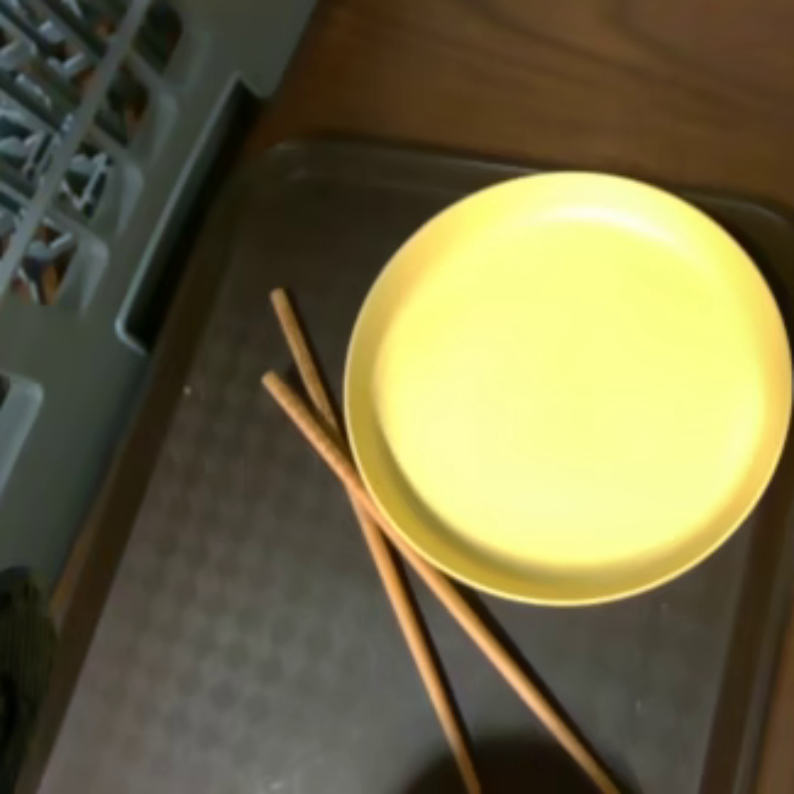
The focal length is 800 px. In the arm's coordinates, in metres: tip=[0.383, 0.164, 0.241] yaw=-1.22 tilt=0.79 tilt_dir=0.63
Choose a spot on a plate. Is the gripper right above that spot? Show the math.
Plate: pixel (568, 387)
Going straight down, the gripper lands at: (596, 625)
Offset right in the picture ≈ -0.008 m
Offset up in the picture ≈ 0.099 m
Picture right, in the arm's axes = (cos(yaw), sin(yaw)) = (cos(-1.22), sin(-1.22)) = (0.344, -0.939)
Picture up, in the arm's axes = (-sin(yaw), cos(yaw)) = (0.939, 0.344)
Move = offset right · picture right + offset up · picture up = -0.008 · (0.344, -0.939) + 0.099 · (0.939, 0.344) = (0.090, 0.042) m
Goal = tip + move = (0.383, 0.164) + (0.090, 0.042) = (0.473, 0.206) m
Length of the move = √(0.090² + 0.042²) = 0.099 m
Lined up (within 0.02 m)? 0.099 ≥ 0.02, so no
